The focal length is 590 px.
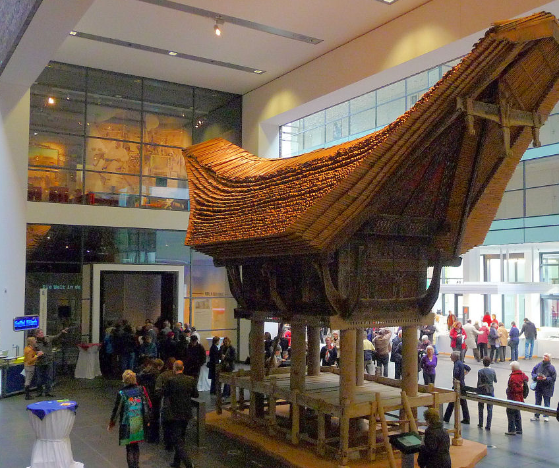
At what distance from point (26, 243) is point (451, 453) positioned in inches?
486

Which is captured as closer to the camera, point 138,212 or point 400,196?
point 400,196

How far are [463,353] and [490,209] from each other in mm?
9801

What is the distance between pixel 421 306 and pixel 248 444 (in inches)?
134

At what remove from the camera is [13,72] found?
14.3 meters

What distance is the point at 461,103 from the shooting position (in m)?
6.39

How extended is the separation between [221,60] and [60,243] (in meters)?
6.88

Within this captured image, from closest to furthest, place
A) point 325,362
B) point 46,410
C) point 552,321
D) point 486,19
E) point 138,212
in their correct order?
point 46,410
point 486,19
point 325,362
point 138,212
point 552,321

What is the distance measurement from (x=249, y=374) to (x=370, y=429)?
307 centimetres

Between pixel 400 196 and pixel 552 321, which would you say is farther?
pixel 552 321

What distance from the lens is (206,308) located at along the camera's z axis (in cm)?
1941

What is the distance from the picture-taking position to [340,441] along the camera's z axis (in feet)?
26.0

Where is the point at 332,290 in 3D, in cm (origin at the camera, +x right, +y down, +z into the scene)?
(71, 75, 792)

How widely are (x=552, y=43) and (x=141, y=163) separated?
14.1 m

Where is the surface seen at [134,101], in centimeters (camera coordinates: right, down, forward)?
(-448, -409, 1839)

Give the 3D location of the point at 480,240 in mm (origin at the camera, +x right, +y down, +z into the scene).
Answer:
(3019, 104, 8902)

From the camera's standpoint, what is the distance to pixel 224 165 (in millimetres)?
10533

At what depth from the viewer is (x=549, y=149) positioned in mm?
15200

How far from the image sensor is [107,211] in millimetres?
17090

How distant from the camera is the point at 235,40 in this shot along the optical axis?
15080mm

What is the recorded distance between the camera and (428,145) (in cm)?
721

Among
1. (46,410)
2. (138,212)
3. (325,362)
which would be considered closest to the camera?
(46,410)
